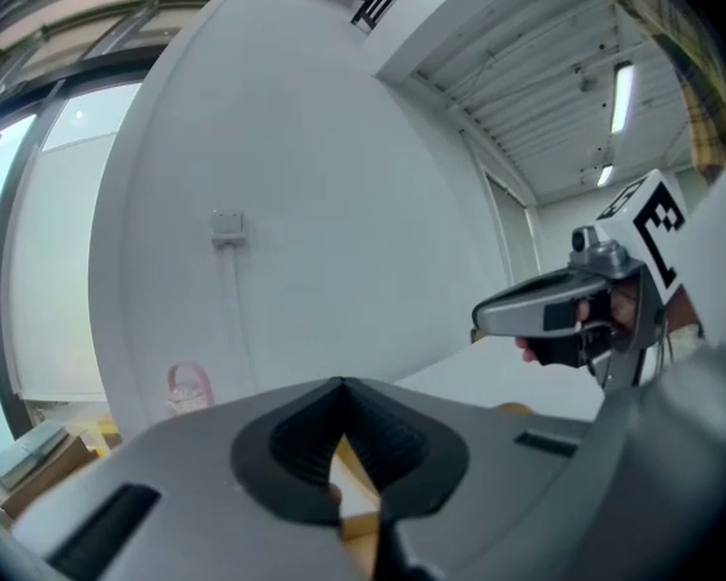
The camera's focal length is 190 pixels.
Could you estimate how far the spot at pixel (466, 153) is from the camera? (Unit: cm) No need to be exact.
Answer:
148 cm
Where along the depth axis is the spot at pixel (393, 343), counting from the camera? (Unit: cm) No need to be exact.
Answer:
69 cm
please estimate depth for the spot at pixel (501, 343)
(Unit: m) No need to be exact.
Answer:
0.64 m
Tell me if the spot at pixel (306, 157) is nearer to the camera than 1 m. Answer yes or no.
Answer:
yes
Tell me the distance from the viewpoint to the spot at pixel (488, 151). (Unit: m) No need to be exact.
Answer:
1.92 m
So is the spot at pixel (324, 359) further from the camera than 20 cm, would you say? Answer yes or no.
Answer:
yes
